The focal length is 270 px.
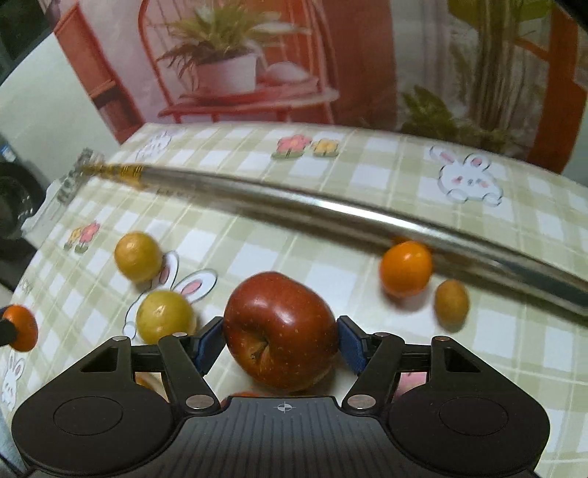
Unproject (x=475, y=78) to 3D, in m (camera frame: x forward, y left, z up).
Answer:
(0.300, -0.324, 0.300)

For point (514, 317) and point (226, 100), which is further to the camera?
point (226, 100)

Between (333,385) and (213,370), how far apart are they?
0.09 meters

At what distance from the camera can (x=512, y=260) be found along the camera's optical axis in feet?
0.47

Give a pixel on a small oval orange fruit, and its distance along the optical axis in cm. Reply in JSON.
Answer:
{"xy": [452, 299], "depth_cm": 15.0}

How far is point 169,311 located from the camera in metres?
0.18

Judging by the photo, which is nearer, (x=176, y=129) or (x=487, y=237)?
(x=487, y=237)

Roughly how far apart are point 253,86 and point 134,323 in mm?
500

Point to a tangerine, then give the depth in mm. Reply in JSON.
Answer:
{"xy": [405, 268], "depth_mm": 159}

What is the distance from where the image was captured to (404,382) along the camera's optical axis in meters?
0.14

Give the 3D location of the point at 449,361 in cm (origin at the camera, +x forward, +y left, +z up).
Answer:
(7.4, -5.5, -3.4)

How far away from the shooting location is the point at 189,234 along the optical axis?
0.27 m

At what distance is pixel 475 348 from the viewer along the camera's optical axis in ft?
0.48

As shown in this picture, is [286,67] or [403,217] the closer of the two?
[403,217]

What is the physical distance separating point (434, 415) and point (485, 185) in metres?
0.26

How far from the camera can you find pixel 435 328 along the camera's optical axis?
0.533 ft

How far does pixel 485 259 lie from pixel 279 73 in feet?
1.60

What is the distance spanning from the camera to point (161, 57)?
46.0 centimetres

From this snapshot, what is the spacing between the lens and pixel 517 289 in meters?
0.15
